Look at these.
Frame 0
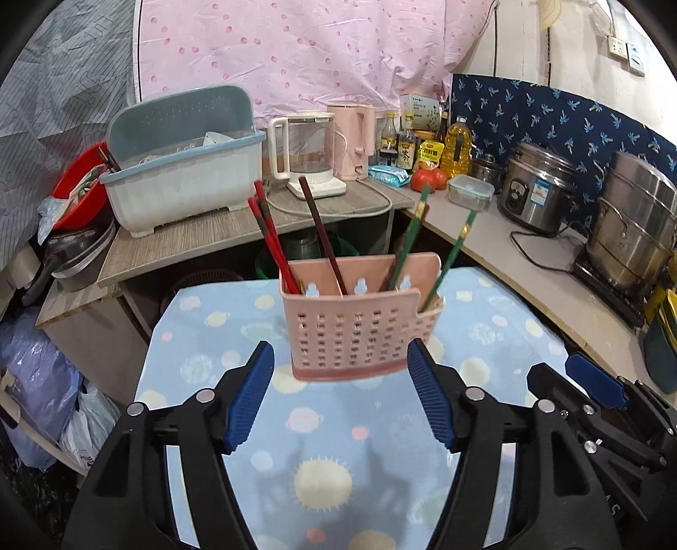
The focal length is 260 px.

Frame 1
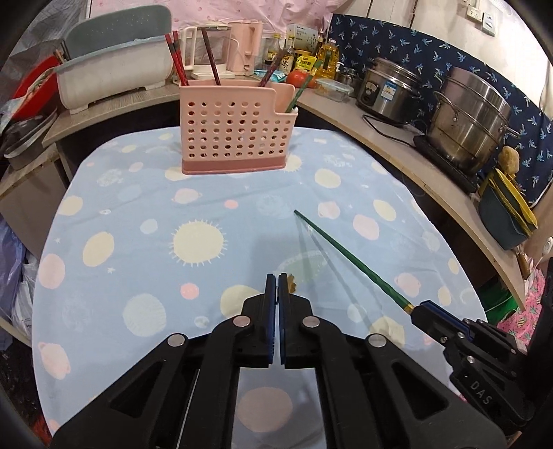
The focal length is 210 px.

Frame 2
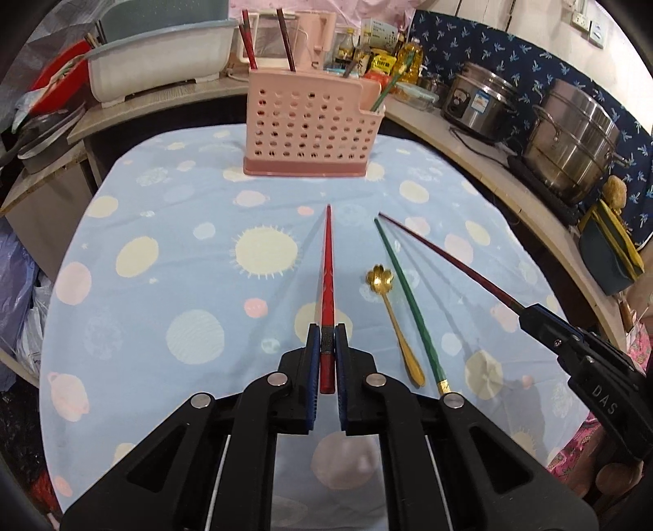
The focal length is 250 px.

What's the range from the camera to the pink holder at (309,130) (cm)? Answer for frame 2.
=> 28.8
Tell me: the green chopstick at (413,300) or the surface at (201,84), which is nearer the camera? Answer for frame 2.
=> green chopstick at (413,300)
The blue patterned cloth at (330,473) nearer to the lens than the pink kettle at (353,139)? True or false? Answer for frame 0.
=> True
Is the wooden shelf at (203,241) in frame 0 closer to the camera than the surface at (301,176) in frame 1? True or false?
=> False
